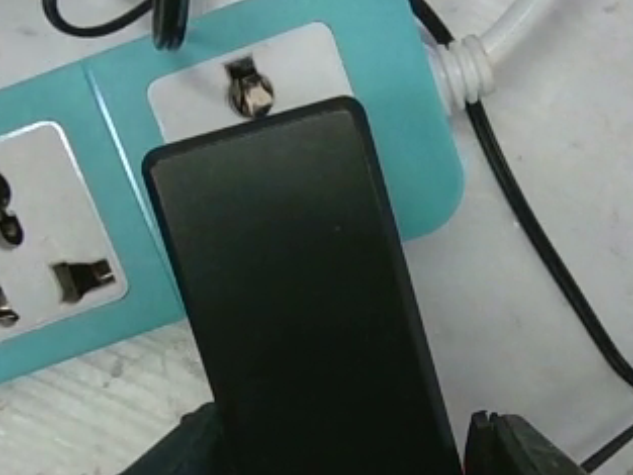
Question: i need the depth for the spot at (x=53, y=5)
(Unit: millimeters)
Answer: 186

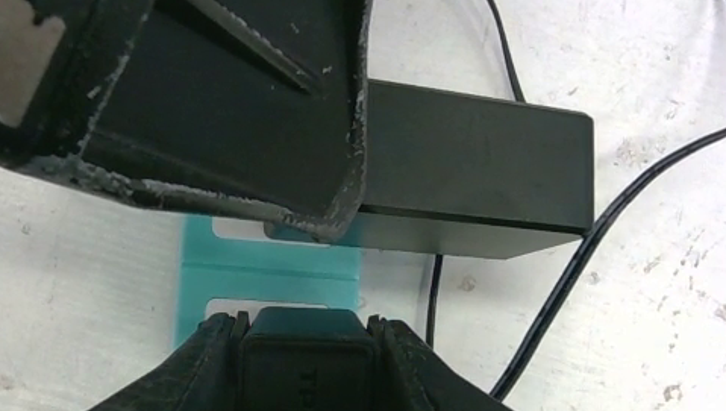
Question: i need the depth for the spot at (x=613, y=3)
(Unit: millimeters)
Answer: 245

